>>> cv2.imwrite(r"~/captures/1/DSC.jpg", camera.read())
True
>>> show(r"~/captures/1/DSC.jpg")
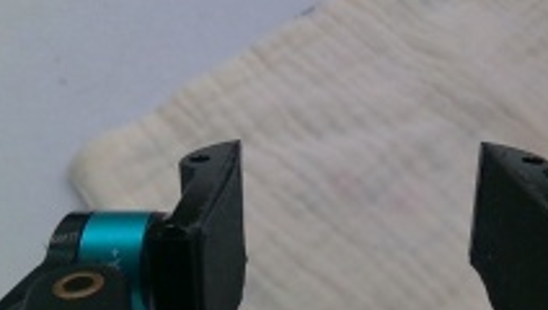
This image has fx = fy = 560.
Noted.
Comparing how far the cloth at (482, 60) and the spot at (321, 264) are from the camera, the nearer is the spot at (321, 264).
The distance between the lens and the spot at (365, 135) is 21.1 centimeters.
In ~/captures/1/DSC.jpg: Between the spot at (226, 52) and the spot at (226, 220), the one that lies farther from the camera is the spot at (226, 52).
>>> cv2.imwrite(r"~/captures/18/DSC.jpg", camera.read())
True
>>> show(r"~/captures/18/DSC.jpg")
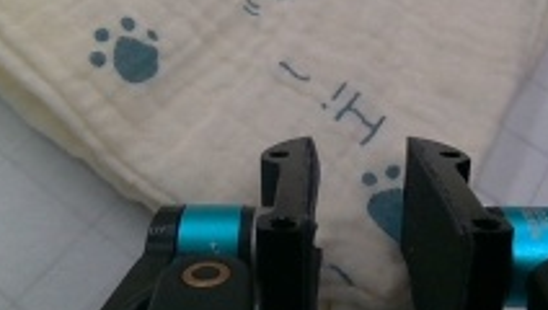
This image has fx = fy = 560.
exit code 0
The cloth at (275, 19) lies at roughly 14.1 centimeters from the camera.
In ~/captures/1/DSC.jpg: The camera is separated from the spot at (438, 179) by 20.1 centimeters.
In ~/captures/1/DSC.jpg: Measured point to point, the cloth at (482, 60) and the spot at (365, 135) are 7.1 centimeters apart.
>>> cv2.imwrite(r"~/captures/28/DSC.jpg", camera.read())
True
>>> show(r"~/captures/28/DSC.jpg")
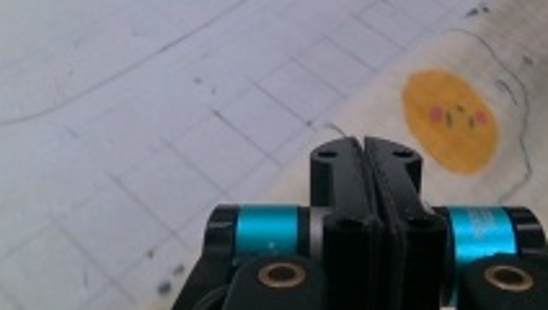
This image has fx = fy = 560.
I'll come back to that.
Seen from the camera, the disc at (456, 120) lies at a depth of 19.6 centimeters.
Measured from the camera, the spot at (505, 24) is 23.8 centimeters away.
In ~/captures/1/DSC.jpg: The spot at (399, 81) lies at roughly 22.9 centimeters from the camera.
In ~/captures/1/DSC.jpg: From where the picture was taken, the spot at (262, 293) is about 17.1 centimeters away.
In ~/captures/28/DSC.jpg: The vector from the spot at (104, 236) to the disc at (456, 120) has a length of 12.3 centimeters.
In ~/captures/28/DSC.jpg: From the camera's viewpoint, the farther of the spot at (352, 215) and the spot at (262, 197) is the spot at (262, 197).
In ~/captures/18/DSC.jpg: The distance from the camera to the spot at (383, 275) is 9.5 centimeters.
